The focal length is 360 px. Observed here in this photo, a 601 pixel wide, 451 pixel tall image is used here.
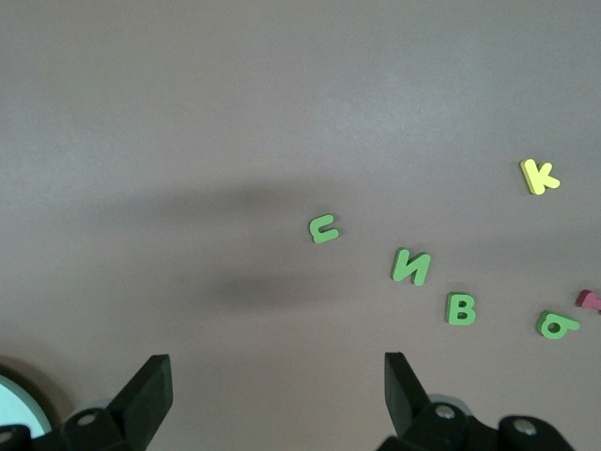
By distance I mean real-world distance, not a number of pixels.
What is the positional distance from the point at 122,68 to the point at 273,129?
0.496 feet

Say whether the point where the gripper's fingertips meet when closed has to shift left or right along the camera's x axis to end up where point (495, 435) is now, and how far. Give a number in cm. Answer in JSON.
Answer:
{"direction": "right", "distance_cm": 6.4}

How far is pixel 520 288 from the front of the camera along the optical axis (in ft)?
1.136

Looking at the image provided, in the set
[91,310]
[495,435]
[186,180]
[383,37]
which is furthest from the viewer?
[91,310]

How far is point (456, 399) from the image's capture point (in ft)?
1.216

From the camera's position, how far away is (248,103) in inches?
13.05

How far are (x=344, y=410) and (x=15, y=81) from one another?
1.507 feet

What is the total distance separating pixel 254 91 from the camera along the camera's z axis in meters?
0.329

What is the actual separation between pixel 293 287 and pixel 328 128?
0.156 meters

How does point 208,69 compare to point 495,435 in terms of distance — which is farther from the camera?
point 208,69

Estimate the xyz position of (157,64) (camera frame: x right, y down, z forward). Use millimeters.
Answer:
(-133, -149, 330)

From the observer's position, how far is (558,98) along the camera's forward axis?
314 millimetres

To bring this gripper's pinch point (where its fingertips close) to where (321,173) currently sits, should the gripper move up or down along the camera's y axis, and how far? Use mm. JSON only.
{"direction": "up", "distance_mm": 110}

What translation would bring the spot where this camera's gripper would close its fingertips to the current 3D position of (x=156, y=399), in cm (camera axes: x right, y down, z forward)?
(-4.3, 0.5, -3.0)

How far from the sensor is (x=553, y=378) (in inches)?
14.18

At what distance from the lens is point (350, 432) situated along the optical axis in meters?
0.385

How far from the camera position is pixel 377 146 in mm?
331

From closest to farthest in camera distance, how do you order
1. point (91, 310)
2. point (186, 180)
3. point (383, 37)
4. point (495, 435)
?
point (495, 435) → point (383, 37) → point (186, 180) → point (91, 310)

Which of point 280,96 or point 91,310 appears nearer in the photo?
point 280,96

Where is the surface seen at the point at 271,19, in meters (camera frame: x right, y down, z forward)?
(-0.027, -0.183, 0.317)

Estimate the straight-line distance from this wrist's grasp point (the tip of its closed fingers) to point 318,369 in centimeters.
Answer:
23.0

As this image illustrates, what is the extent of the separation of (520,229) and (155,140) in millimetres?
353

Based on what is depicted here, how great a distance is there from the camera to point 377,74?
0.320m

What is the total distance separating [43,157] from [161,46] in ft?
0.526

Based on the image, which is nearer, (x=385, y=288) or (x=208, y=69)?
(x=208, y=69)

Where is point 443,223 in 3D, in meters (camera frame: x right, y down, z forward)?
(0.132, -0.004, 0.340)

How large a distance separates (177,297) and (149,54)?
0.764 ft
